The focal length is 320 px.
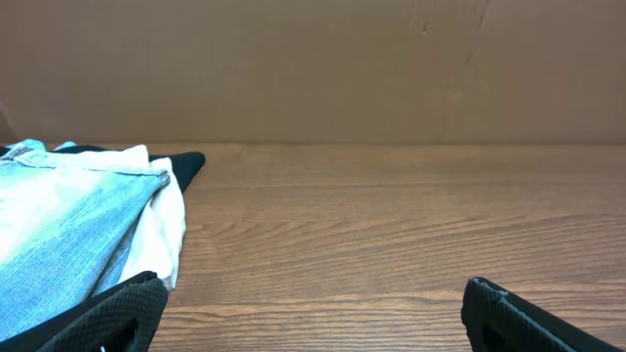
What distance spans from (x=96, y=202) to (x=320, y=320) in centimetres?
24.8

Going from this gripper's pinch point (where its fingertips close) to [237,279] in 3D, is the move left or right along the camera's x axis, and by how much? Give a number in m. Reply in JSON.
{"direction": "left", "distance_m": 0.076}

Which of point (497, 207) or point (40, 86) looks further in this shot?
point (40, 86)

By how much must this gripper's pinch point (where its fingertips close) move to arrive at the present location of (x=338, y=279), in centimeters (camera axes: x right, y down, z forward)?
(2.7, 7.1, 23.1)

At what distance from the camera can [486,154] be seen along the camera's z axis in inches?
24.75

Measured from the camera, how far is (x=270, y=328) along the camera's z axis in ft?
0.893

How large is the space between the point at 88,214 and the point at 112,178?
0.094m

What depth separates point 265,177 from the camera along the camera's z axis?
0.500 metres

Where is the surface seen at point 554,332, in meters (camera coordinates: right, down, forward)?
(0.048, 0.031, 0.062)

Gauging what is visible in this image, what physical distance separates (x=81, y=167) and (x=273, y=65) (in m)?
0.318

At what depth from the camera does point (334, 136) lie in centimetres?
62.7

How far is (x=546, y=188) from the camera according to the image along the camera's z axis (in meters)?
0.523

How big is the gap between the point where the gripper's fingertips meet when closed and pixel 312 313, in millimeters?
212

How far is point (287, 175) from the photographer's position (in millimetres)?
510

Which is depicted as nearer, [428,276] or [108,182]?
[428,276]

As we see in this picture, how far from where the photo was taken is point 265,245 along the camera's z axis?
0.363 m

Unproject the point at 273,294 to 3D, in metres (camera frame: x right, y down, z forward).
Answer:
(-0.039, 0.113, 0.304)

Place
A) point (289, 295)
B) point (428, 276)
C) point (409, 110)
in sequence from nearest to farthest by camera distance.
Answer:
point (289, 295)
point (428, 276)
point (409, 110)

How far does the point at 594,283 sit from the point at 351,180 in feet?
1.036

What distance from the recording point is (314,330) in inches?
10.71

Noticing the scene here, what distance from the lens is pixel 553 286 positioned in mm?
332

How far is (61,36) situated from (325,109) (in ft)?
1.423

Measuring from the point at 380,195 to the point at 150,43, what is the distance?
0.432 meters

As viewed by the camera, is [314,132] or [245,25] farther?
[314,132]

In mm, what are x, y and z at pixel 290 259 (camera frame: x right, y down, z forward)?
(-25, 90, 346)

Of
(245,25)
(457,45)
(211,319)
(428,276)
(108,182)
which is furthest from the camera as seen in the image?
(457,45)

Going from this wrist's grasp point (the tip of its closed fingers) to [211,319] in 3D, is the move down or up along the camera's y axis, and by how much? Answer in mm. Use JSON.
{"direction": "down", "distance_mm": 90}
